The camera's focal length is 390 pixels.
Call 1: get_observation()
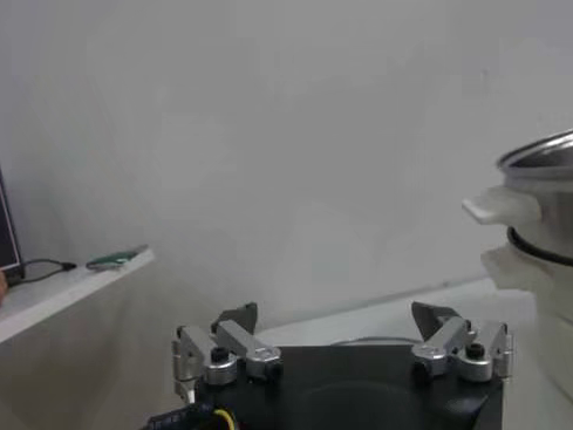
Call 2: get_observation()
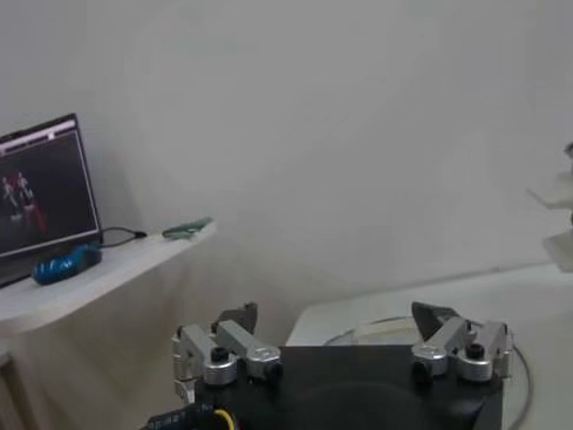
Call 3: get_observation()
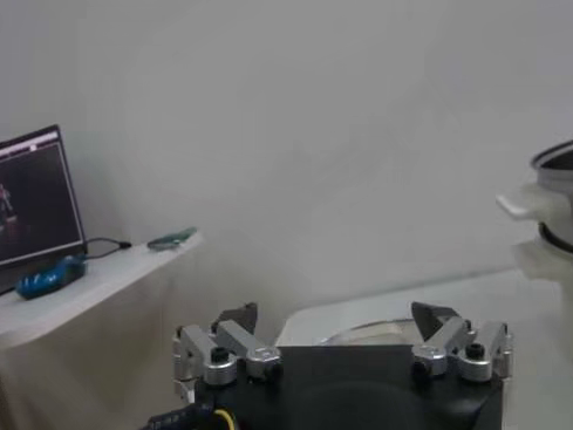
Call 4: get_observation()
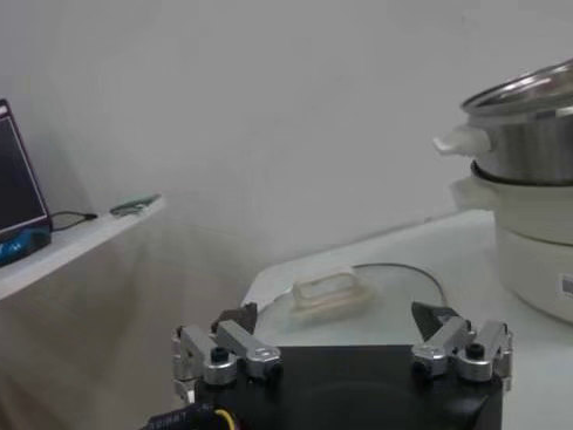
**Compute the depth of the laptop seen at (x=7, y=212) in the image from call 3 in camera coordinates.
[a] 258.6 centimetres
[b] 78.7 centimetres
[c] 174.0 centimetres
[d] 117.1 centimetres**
b

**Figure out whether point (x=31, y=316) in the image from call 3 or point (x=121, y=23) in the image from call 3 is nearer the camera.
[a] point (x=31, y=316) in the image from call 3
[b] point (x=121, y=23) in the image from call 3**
a

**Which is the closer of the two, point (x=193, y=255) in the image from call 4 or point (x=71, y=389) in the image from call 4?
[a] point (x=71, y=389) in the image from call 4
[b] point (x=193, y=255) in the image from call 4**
b

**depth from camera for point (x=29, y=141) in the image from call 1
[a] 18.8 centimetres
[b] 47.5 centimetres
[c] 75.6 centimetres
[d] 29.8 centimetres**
c

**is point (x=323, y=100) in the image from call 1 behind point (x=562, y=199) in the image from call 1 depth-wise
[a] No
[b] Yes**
b

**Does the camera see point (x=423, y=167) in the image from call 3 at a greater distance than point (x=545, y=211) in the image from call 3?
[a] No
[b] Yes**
b

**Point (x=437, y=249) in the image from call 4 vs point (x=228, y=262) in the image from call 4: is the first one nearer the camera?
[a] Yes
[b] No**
a

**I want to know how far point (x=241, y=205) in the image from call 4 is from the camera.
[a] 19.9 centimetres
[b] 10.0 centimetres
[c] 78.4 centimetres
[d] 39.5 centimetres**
c

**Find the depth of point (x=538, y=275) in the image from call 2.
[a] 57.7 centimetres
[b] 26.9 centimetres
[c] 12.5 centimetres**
a

